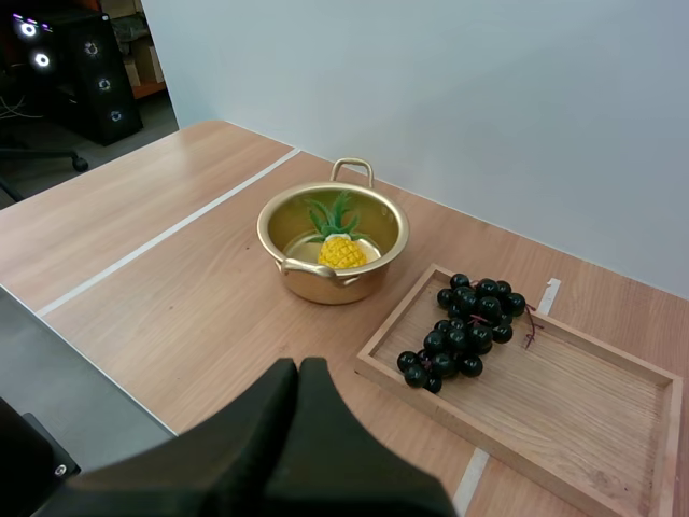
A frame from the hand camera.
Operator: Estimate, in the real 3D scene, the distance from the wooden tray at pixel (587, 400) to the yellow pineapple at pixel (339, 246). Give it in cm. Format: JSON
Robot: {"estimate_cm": 27.9}
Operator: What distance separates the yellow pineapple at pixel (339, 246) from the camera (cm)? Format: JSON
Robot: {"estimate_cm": 45.1}
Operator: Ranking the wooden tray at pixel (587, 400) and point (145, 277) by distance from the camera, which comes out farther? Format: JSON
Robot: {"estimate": "point (145, 277)"}
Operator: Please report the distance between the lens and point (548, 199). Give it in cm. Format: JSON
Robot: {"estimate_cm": 51.9}
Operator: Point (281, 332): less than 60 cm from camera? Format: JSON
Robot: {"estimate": true}
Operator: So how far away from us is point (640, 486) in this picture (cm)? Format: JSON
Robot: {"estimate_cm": 32.9}
